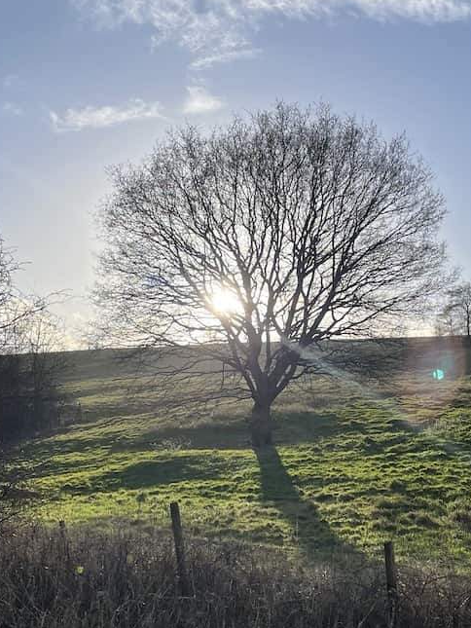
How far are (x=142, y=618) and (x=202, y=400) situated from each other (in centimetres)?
2626

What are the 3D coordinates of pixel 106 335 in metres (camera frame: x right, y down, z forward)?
(-4.80, 0.86, 30.22)

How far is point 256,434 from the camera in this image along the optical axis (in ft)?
103

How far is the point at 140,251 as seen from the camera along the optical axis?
31098 mm

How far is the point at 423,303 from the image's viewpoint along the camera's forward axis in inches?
1155

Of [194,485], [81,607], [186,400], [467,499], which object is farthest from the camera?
[186,400]

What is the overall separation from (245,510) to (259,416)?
11.0m

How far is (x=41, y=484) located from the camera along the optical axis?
27.3m

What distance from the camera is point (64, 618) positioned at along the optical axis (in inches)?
338

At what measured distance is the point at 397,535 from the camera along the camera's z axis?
16704mm

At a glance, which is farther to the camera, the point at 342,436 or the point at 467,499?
the point at 342,436

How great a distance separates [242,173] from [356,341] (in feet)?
26.0

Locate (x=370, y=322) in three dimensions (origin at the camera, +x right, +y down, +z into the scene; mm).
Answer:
(5273, 363, 29625)

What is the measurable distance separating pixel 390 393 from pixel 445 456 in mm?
18106

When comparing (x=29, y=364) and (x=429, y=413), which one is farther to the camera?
(x=429, y=413)

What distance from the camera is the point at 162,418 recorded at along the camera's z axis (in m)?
40.5

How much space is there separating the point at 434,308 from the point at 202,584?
2134 centimetres

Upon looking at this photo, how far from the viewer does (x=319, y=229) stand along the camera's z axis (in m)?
30.3

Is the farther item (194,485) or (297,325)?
(297,325)

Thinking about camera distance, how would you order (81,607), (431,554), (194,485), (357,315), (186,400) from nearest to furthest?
(81,607) < (431,554) < (194,485) < (357,315) < (186,400)

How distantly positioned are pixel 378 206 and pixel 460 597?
23186 millimetres

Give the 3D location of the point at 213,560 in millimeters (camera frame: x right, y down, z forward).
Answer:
(-304, 3635, 11345)

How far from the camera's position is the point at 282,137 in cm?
3044
